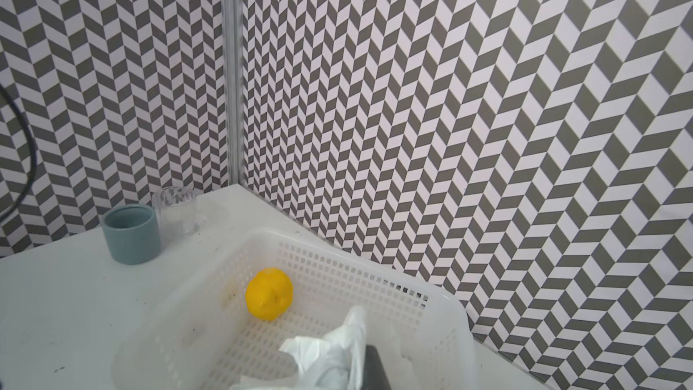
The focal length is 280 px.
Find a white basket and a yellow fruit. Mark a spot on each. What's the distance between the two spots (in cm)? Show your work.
White basket: pixel (411, 300), depth ≈ 42.3 cm
Yellow fruit: pixel (268, 293), depth ≈ 42.5 cm
Offset in the image plane ≈ 21.6 cm
Depth offset = 42.5 - 42.3 = 0.2 cm
Straight-line distance = sqrt(offset in the image plane^2 + depth offset^2) = sqrt(21.6^2 + 0.2^2) = 21.6 cm
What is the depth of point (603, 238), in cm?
34.7
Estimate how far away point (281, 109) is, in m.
0.608
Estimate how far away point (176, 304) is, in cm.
33.0
